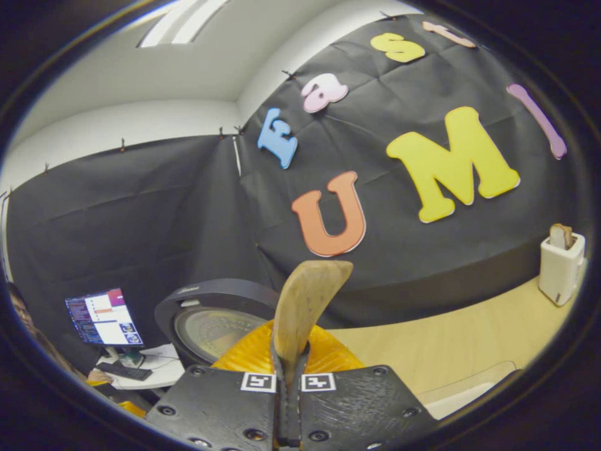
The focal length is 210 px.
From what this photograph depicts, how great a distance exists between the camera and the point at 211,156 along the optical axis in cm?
113.6

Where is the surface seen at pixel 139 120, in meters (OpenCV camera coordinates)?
(-1.474, -1.198, 1.234)

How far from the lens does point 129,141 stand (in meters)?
1.143

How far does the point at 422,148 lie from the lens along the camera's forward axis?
0.530 m

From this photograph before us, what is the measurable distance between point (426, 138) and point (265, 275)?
0.988 m

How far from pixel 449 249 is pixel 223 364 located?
664 millimetres

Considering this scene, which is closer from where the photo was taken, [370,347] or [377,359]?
[377,359]

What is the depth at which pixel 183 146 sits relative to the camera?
41.53 inches

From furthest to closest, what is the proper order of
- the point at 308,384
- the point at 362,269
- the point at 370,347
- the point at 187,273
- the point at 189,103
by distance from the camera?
the point at 189,103
the point at 187,273
the point at 362,269
the point at 370,347
the point at 308,384

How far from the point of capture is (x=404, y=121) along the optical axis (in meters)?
0.545

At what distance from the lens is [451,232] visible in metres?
0.504

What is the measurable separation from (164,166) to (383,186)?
1.146 meters

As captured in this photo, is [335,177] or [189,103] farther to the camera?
[189,103]

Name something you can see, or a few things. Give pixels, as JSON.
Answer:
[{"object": "holder", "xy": [560, 265]}, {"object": "spoon", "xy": [303, 307]}]

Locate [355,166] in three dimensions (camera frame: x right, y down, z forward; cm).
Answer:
(20.5, -25.0, 72.6)

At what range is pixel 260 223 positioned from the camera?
3.532 feet

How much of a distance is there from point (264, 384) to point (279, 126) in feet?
3.690

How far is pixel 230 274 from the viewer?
3.208 feet
